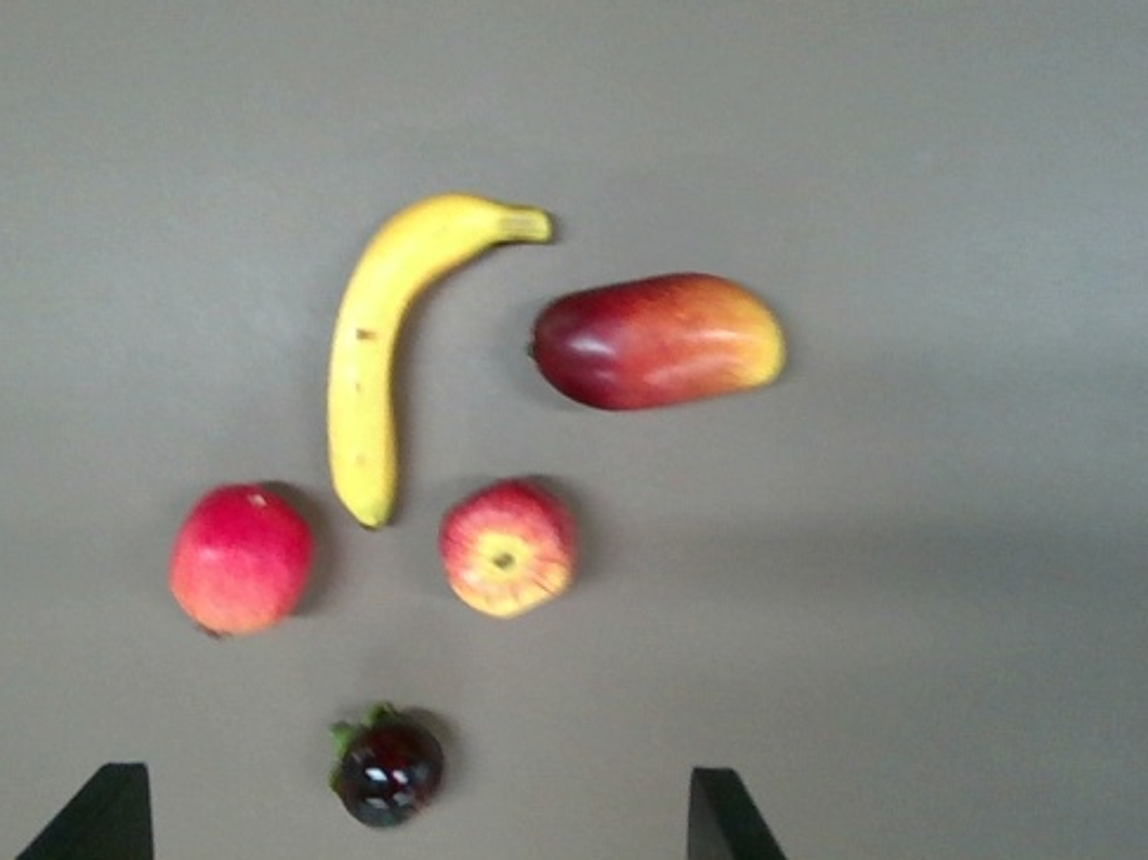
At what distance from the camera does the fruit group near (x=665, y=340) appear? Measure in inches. 17.2 in, roughly.
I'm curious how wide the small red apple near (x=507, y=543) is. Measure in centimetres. Maybe 6.9 cm.
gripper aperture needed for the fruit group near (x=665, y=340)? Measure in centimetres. roughly 6.2 cm
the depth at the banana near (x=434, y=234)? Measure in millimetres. It's roughly 467 mm from the lens.
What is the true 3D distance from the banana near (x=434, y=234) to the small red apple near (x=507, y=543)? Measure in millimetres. I'd say 162 mm.
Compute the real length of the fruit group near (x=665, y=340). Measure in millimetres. Estimated 119 mm.
